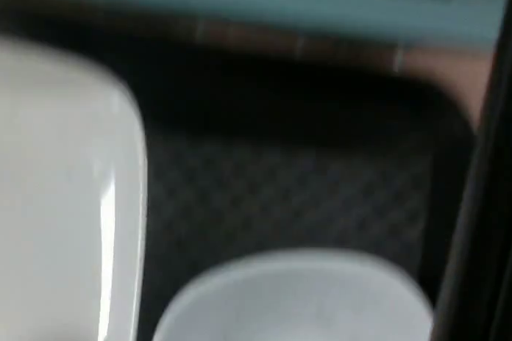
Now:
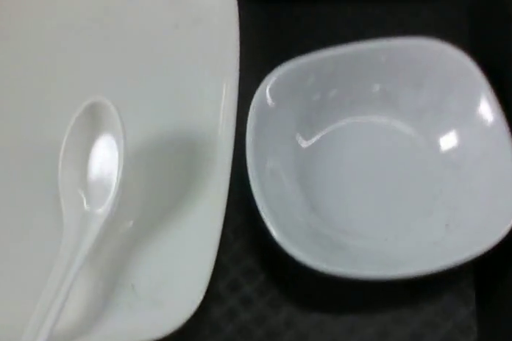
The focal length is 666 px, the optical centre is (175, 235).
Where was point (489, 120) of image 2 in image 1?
out of view
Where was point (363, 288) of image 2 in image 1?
out of view
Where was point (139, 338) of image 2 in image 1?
out of view
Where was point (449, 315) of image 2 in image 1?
out of view
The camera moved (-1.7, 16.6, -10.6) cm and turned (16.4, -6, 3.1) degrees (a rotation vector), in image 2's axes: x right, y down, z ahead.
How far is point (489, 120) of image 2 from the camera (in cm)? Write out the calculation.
Same point in image 1: out of view, so can't triangulate
Estimated depth ~ 33.4 cm
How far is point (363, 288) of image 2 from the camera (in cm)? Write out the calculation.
Same point in image 1: out of view, so can't triangulate
Estimated depth ~ 34.4 cm
